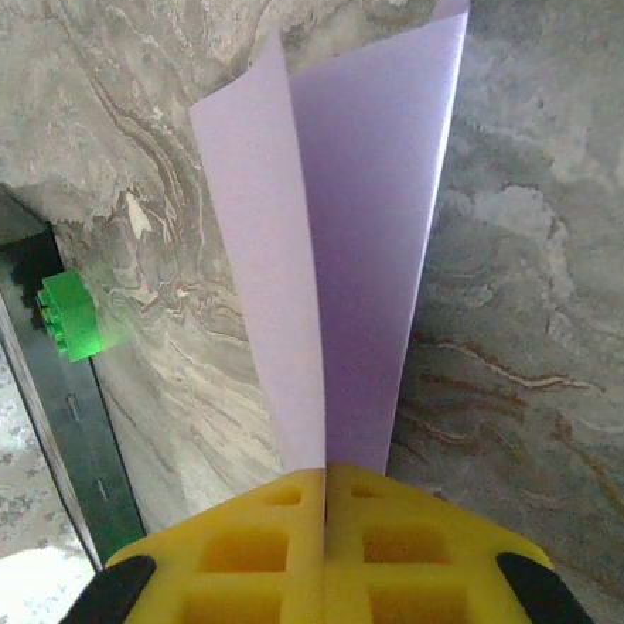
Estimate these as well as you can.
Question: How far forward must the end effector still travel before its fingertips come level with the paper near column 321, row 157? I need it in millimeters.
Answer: Roughly 28 millimeters

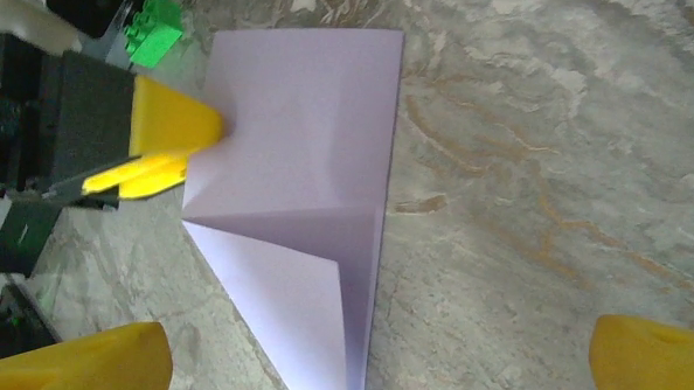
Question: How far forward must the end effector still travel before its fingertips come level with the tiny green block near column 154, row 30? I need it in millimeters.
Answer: Roughly 287 millimeters

